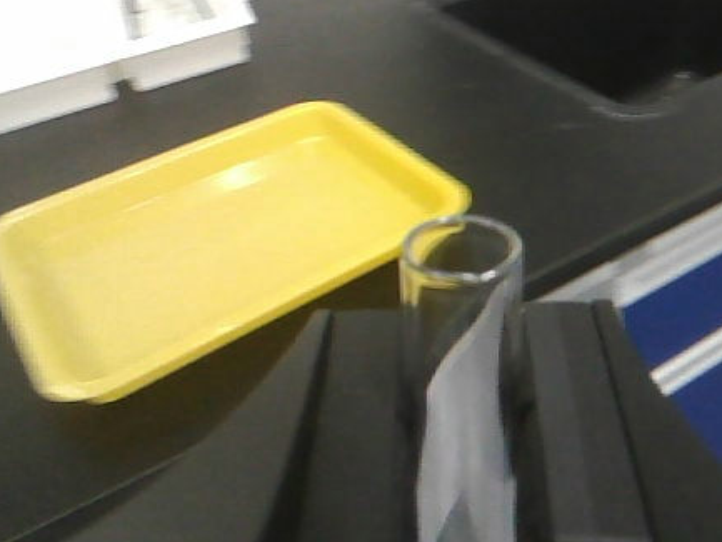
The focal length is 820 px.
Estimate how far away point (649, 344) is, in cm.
75.9
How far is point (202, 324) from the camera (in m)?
0.592
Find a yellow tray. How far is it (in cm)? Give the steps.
Position in the image: (140, 267)
Edges: (10, 327), (418, 157)
Size in the image = √((418 - 10)² + (327 - 157)²) = 442 px
Physical size ≈ 32.7 cm
Depth = focal length · physical size / size in the image = 820 · 32.7 / 442 = 60.7 cm
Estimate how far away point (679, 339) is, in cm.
78.5
